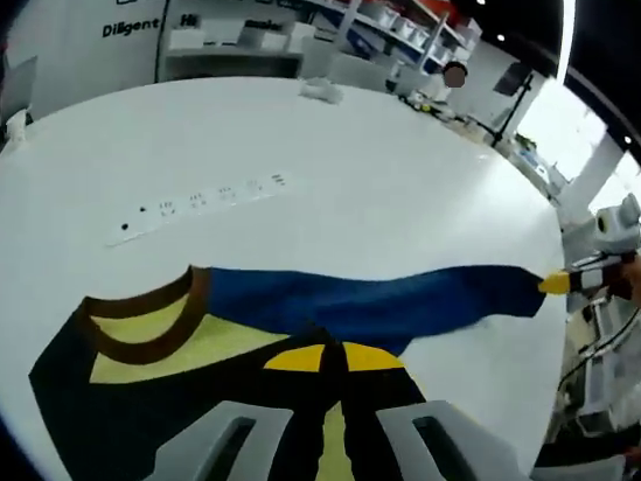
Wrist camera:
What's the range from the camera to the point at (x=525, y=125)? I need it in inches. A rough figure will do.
About 131 inches.

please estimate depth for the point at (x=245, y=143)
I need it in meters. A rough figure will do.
About 0.41 meters.

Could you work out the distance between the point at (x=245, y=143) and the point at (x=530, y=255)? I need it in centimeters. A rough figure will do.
About 72 centimeters.

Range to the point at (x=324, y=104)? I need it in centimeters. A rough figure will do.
About 68 centimeters.

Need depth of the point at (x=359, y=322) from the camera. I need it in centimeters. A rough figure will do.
About 24 centimeters.

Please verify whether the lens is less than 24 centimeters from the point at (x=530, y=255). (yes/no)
No.

